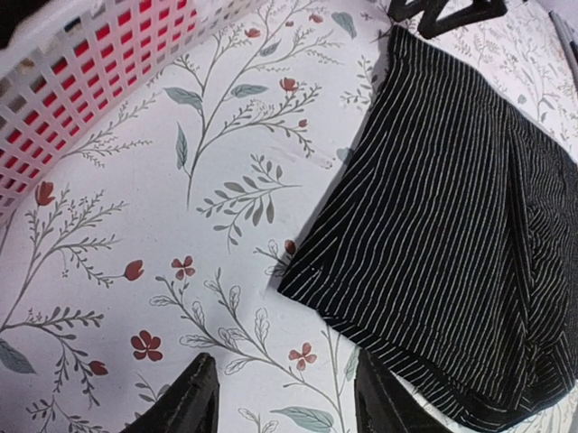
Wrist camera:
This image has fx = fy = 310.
The approach-axis offset between the TCP and the white lattice basket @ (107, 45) is 5.5 cm.
The lateral move that lines the hand up with the white lattice basket is 7.4 cm left.
Measured against the claw, the black pin-striped garment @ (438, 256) lies right.
The depth of the black pin-striped garment is 17.1 cm.
In the camera picture, the jaws need to travel toward the white lattice basket by going up.
